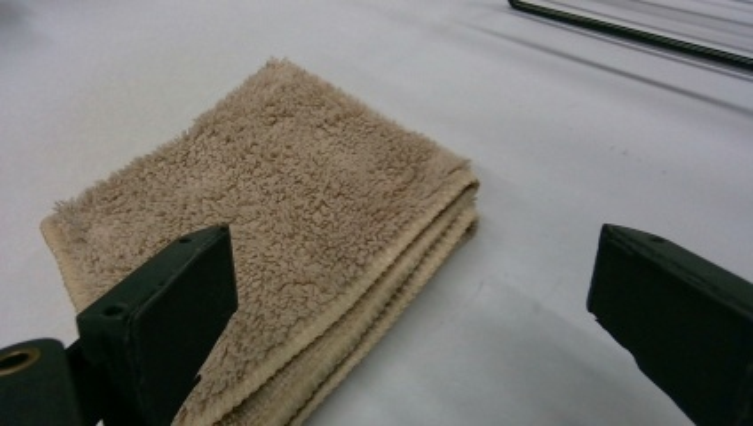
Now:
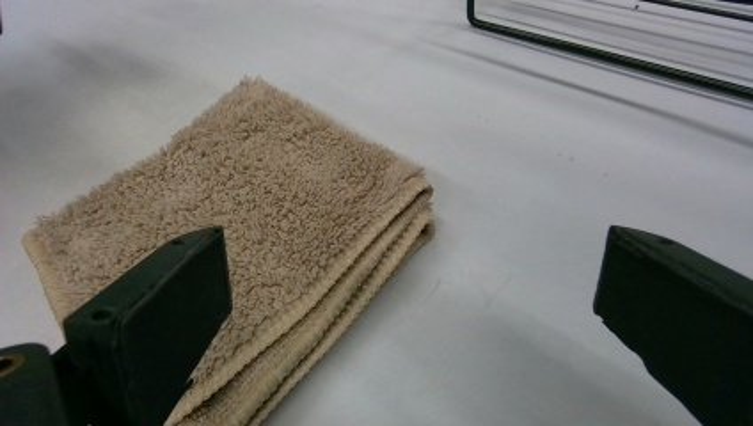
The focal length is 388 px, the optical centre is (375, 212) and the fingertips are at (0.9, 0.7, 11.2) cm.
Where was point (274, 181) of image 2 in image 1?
[305, 171]
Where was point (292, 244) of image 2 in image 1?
[326, 238]
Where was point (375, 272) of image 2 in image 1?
[416, 272]
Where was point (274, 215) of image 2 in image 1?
[305, 207]
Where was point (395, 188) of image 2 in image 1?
[439, 182]
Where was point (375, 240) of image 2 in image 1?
[418, 237]
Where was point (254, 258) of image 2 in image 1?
[285, 253]
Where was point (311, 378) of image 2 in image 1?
[347, 385]
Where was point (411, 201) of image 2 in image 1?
[456, 196]
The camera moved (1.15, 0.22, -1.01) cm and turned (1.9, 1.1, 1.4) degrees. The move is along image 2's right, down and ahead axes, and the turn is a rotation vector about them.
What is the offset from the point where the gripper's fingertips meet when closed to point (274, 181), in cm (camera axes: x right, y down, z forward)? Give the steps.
Same point in image 1: (305, 171)
Lens distortion: small
With the camera's turn undone = (305, 171) rotated by (-1.9, -1.1, -1.4) degrees = (297, 186)
Shift in x = 297 - 274 = 23 px
Pixels from centre = 297 - 375 = -78 px
Depth = (focal length * move right - pixels from centre * move ahead) / shift = (388 * 1.15 - (-78) * (-1.01)) / 23 = (446.2 - 78.78) / 23 = 367.42 / 23 = 16.0 cm
Right of the camera = (x - centre x) * depth / focal length = (274 - 375) * 16.0 / 388 = -4.2 cm
Down from the camera = (y - centre y) * depth / focal length = (181 - 212) * 16.0 / 388 = -1.3 cm
Offset = (right, down, depth) - fingertips = (-4.2, -1.3, 16.0) - (0.9, 0.7, 11.2) = (-5.1, -2.0, 4.8) cm
Between the fingers? no
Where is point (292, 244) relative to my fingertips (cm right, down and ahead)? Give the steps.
Same point in image 1: (326, 238)
Lens distortion: small
With the camera's turn undone = (326, 238) rotated by (-1.9, -1.1, -1.4) degrees = (319, 252)
Shift in x = 319 - 292 = 27 px
Pixels from centre = 319 - 375 = -56 px
Depth = (focal length * move right - pixels from centre * move ahead) / shift = (388 * 1.15 - (-56) * (-1.01)) / 27 = (446.2 - 56.56) / 27 = 389.64 / 27 = 14.4 cm
Right of the camera = (x - centre x) * depth / focal length = (292 - 375) * 14.4 / 388 = -3.1 cm
Down from the camera = (y - centre y) * depth / focal length = (244 - 212) * 14.4 / 388 = 1.2 cm
Offset = (right, down, depth) - fingertips = (-3.1, 1.2, 14.4) - (0.9, 0.7, 11.2) = (-4.0, 0.5, 3.2) cm
Between the fingers? no
